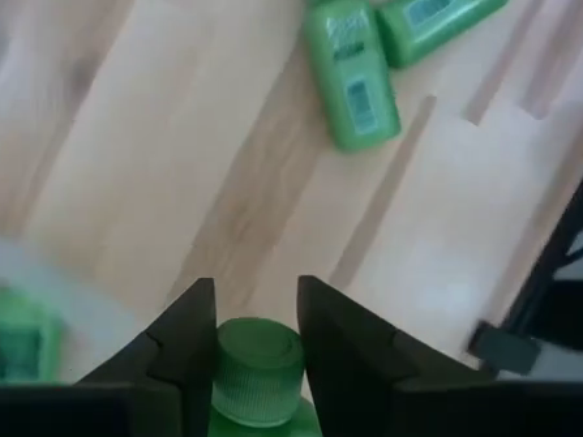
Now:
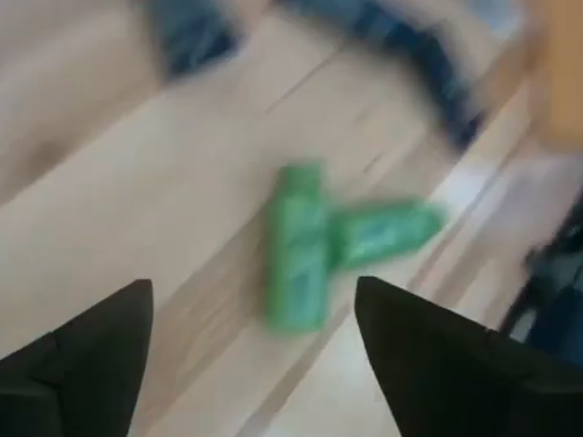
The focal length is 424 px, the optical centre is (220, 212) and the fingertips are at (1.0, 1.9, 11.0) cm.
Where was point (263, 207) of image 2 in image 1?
[300, 33]
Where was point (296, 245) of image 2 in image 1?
[341, 57]
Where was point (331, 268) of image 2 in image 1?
[393, 65]
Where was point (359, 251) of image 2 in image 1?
[423, 33]
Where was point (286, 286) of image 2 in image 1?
[345, 102]
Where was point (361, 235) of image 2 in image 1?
[419, 15]
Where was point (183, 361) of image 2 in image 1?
[275, 200]
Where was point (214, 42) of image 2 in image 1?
out of view
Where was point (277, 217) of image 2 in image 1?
[313, 35]
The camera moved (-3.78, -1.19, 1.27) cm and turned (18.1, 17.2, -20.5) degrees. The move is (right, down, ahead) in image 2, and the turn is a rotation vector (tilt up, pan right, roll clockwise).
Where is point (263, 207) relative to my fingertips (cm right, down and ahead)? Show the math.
Match in image 1: (300, 33)
Lens distortion: small
With the camera's turn undone = (300, 33) rotated by (-18.1, -17.2, 20.5) degrees = (202, 191)
Shift in x = 202 - 263 = -61 px
Pixels from centre = 202 - 220 = -18 px
Depth = (focal length · move right - pixels from centre · move ahead) / shift = (424 · (-3.78) - (-18) · 1.27) / (-61) = (-1602.72 - (-22.86)) / (-61) = -1579.86 / (-61) = 25.9 cm
Right of the camera = (x - centre x) · depth / focal length = (263 - 220) · 25.9 / 424 = 2.6 cm
Down from the camera = (y - centre y) · depth / focal length = (207 - 212) · 25.9 / 424 = -0.3 cm
Offset = (right, down, depth) - fingertips = (2.6, -0.3, 25.9) - (1.0, 1.9, 11.0) = (1.6, -2.2, 14.9) cm
Would the fingertips close on that exact spot? no
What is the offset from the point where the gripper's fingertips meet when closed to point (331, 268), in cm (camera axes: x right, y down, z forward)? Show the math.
Match in image 1: (393, 65)
Lens distortion: small
With the camera's turn undone = (393, 65) rotated by (-18.1, -17.2, 20.5) degrees = (268, 248)
Shift in x = 268 - 331 = -63 px
Pixels from centre = 268 - 220 = 48 px
Depth = (focal length · move right - pixels from centre · move ahead) / shift = (424 · (-3.78) - 48 · 1.27) / (-63) = (-1602.72 - 60.96) / (-63) = -1663.68 / (-63) = 26.4 cm
Right of the camera = (x - centre x) · depth / focal length = (331 - 220) · 26.4 / 424 = 6.9 cm
Down from the camera = (y - centre y) · depth / focal length = (268 - 212) · 26.4 / 424 = 3.5 cm
Offset = (right, down, depth) - fingertips = (6.9, 3.5, 26.4) - (1.0, 1.9, 11.0) = (5.9, 1.6, 15.4) cm
Would the fingertips close on that exact spot? no
